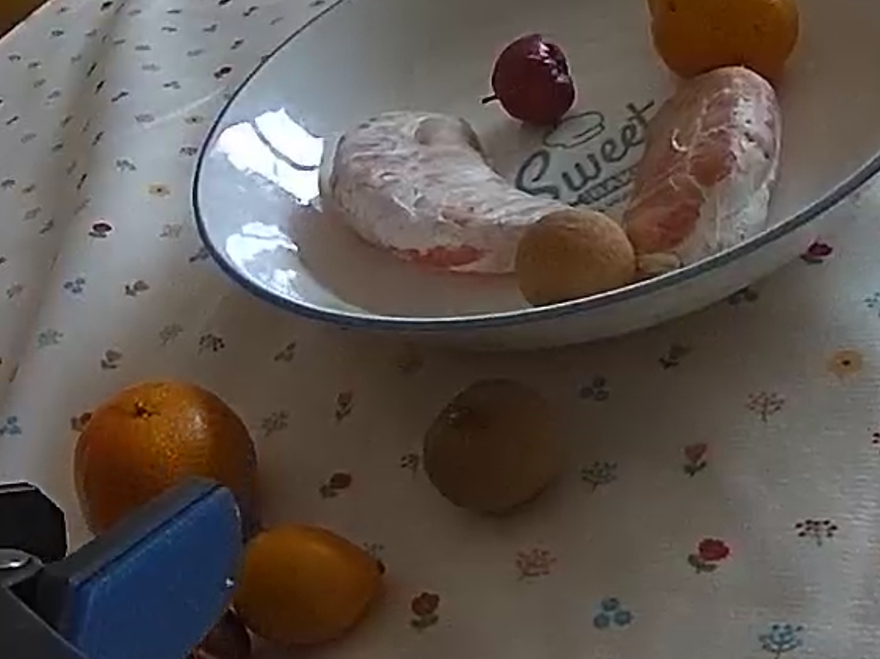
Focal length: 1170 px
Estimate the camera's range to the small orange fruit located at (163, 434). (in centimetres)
About 23.1cm

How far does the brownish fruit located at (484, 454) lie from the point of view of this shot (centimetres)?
About 22.7cm

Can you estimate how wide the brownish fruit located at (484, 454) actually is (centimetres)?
About 2.8cm

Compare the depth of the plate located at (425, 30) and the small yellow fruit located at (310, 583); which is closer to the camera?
The small yellow fruit

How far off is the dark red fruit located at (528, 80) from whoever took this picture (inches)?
About 13.0in

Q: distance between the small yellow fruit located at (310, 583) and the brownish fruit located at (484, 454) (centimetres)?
About 4.3cm

